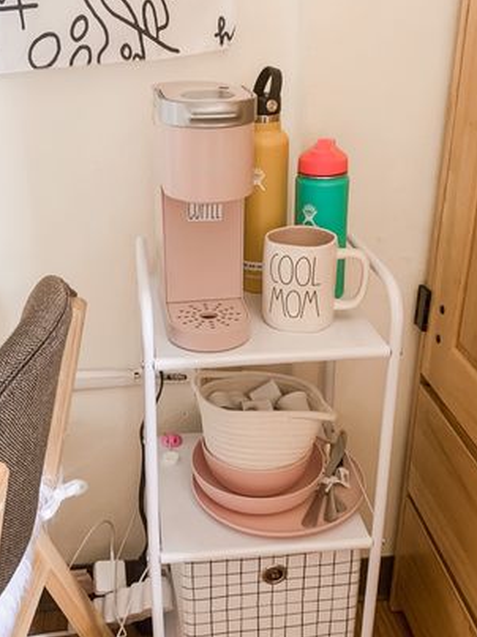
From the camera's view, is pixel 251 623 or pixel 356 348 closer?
pixel 356 348

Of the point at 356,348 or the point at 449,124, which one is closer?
the point at 356,348

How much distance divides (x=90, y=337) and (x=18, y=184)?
0.32 meters

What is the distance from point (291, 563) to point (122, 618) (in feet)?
1.48

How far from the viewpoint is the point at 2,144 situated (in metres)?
1.26

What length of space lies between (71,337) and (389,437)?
0.50 m

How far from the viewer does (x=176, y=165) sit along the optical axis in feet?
3.16

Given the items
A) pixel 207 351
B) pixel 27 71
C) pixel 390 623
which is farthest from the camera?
pixel 390 623

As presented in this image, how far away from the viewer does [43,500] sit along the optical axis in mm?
1128

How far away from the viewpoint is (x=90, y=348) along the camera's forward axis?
1436 mm

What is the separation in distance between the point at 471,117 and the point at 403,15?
0.21 meters

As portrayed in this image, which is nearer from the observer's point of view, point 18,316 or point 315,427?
point 315,427

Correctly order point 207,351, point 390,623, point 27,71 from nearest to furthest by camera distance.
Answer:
point 207,351 < point 27,71 < point 390,623

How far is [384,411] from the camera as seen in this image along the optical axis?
3.65ft

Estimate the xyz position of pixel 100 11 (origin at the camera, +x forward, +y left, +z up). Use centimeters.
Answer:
(116, 22, 49)

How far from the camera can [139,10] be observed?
3.84ft

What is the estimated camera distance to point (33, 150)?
1.27 metres

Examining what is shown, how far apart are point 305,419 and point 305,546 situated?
0.21 meters

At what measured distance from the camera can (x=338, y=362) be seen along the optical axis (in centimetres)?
150

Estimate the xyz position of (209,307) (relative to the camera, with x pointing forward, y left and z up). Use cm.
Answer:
(109, 4, 2)

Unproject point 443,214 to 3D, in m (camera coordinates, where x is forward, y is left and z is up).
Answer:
(1.34, -0.37, 0.19)

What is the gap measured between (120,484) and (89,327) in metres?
0.37

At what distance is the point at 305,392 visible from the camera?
1263 millimetres
